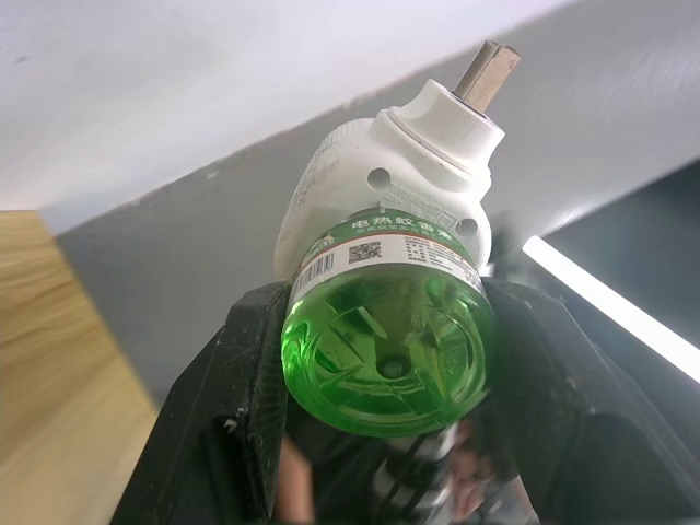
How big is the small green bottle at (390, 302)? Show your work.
Real size ≈ 4.5 cm
Endpoints: (377, 435), (400, 212)
Apparent size = √((400 - 377)² + (435 - 212)²) = 224 px
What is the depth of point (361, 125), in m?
0.110
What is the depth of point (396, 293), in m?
0.074
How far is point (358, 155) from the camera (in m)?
0.098
